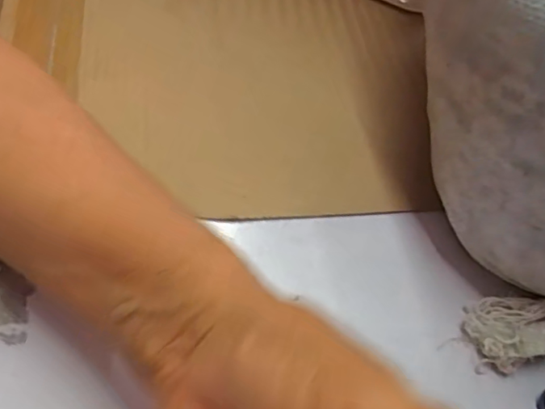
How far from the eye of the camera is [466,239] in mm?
273

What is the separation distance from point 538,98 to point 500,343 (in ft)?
0.39

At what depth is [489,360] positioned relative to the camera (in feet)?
0.84

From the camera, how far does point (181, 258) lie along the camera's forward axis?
0.18 meters

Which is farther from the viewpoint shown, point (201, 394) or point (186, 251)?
point (186, 251)

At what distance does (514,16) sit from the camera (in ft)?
0.65

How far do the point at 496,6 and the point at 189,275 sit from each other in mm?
153

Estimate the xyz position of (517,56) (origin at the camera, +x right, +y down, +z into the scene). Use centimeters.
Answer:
(9.3, -5.5, 20.4)

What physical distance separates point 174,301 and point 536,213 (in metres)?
0.16

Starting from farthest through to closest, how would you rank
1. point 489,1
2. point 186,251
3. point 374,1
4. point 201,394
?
point 374,1, point 489,1, point 186,251, point 201,394

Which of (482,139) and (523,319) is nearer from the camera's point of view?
(482,139)

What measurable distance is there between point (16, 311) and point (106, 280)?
9.5 cm

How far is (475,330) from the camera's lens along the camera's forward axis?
0.26 m

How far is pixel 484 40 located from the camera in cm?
21.6

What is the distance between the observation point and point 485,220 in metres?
0.25

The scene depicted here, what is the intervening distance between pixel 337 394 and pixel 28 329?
0.18 meters

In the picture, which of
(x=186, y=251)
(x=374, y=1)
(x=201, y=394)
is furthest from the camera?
(x=374, y=1)

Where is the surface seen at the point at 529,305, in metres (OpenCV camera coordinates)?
(0.128, 0.051, 0.264)

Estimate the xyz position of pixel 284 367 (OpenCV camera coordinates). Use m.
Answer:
(0.003, 0.042, 0.134)

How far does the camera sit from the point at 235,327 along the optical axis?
15.1 cm

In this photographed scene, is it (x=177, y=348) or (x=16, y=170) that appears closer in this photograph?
(x=177, y=348)

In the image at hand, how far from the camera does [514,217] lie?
0.24 metres

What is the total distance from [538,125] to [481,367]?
4.78 inches
